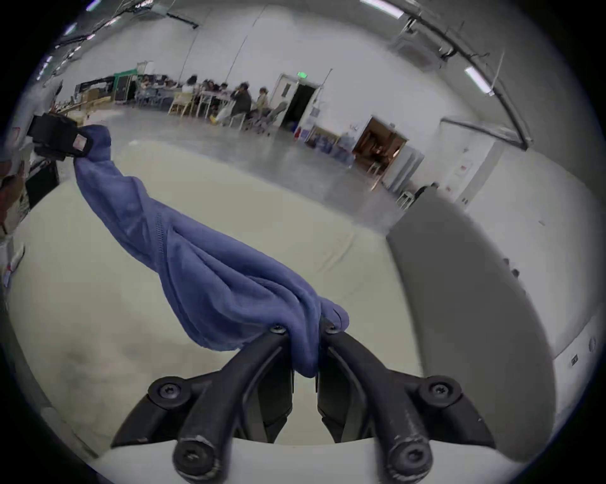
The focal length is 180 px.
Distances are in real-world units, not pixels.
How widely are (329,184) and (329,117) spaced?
3835 millimetres

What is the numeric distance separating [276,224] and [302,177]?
7.797 ft

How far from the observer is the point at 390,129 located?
203.83 inches

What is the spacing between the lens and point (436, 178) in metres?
5.881

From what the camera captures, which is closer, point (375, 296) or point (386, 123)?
point (375, 296)

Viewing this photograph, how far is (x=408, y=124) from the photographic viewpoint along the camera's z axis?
16.039ft

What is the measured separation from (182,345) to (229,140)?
144.28 inches

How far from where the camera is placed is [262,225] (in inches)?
29.72

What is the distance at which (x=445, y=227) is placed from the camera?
2.275 ft

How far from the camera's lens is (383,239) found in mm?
1180

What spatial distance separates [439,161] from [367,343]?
26.674 ft

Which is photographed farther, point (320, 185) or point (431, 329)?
point (320, 185)

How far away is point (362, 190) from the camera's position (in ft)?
13.318

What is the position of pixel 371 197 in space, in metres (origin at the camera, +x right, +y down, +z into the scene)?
(1.657, -1.079, 4.021)

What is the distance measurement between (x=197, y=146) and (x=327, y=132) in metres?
4.424

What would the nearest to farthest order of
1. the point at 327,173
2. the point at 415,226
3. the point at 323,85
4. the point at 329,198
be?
the point at 415,226 → the point at 329,198 → the point at 327,173 → the point at 323,85

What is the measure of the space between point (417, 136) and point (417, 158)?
4.332 ft

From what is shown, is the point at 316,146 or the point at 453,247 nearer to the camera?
the point at 453,247

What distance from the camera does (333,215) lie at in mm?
1111

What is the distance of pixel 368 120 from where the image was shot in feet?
16.791

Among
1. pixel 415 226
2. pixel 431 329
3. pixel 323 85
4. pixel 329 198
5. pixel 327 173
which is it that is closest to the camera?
pixel 431 329

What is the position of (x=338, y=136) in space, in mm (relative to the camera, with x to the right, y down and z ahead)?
(1188, -3573, 5298)

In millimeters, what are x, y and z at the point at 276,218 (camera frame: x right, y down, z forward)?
(-124, -114, 839)
